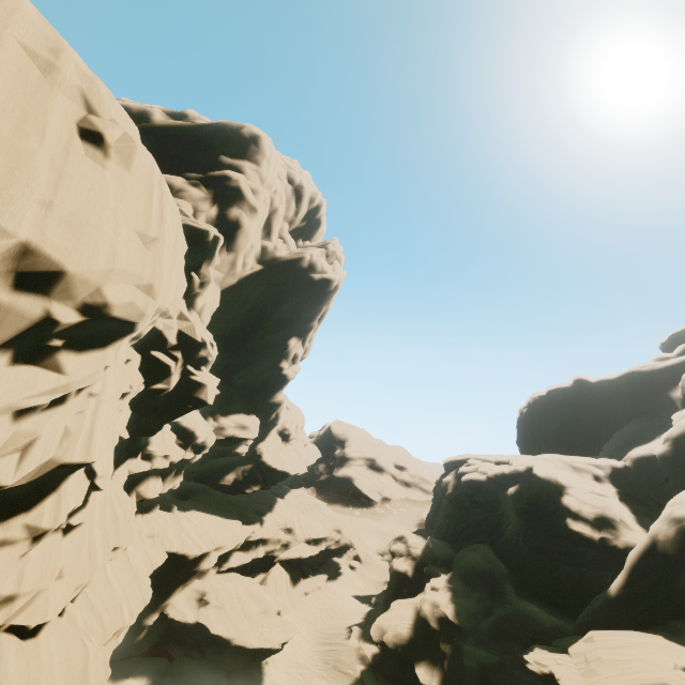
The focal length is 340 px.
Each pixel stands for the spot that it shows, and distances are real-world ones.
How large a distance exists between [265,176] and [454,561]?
39.9m

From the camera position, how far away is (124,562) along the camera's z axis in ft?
55.2

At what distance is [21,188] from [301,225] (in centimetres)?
3440

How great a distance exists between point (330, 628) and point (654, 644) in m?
27.3

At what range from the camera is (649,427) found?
122 feet

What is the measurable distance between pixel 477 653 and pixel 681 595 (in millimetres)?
12611

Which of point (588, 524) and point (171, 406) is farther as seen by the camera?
point (588, 524)

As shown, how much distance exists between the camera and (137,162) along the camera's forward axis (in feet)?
33.7

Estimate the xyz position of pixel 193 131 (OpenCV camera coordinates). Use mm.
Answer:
(-11157, -15796, 25594)

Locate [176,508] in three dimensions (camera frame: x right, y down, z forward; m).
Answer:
(-15.87, 15.87, 32.66)

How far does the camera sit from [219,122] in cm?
2731

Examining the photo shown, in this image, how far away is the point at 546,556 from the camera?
1131 inches

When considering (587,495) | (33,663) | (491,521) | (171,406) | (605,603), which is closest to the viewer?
(33,663)

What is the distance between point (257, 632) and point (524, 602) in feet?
68.0

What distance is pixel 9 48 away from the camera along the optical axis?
7457 millimetres

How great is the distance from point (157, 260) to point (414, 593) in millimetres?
36813

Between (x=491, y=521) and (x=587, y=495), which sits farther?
(x=491, y=521)

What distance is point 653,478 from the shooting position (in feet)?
98.8

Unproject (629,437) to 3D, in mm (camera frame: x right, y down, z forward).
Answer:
(31439, 10362, 37469)

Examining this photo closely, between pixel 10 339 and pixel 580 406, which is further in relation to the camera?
pixel 580 406

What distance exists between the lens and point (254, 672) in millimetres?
25734

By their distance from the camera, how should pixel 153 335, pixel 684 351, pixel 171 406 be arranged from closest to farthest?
pixel 153 335
pixel 171 406
pixel 684 351

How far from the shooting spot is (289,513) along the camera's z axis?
1766 inches
